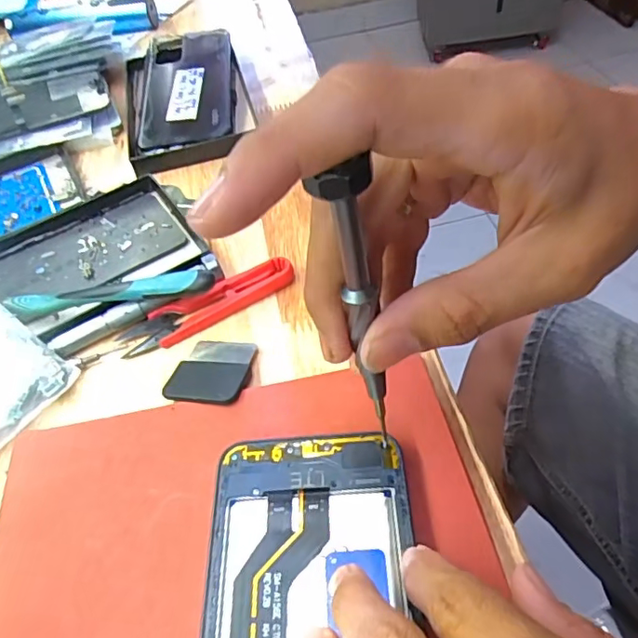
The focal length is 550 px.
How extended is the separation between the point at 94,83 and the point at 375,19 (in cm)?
173.1

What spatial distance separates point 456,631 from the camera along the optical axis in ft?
0.461

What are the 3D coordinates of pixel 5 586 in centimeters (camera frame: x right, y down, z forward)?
(-12.3, 10.4, 21.4)

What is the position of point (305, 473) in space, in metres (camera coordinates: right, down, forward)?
(-0.005, 0.063, 0.222)

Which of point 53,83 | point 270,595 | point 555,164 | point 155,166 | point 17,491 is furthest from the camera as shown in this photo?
point 53,83

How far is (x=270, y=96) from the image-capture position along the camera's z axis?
1.473 feet

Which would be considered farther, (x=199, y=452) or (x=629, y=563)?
(x=629, y=563)

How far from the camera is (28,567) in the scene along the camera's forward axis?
0.217 m

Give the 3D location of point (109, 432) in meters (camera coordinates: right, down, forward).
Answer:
(-0.097, 0.053, 0.253)

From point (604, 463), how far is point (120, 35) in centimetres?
58.0

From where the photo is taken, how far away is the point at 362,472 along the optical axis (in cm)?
21.9

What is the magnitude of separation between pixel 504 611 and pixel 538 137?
0.388 feet

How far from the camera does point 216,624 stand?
19.0 centimetres

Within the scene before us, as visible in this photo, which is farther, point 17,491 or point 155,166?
point 155,166

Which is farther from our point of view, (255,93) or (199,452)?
(255,93)

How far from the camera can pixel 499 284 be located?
0.156 m

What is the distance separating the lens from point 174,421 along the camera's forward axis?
254 millimetres

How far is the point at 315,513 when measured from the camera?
21.1 cm

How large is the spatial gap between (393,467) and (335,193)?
0.131 metres

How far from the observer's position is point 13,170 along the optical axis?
40.6 cm

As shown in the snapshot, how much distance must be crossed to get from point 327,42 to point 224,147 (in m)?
1.696

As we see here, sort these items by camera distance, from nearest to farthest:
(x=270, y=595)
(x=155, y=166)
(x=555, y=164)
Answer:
1. (x=555, y=164)
2. (x=270, y=595)
3. (x=155, y=166)

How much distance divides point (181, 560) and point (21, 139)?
1.089 ft
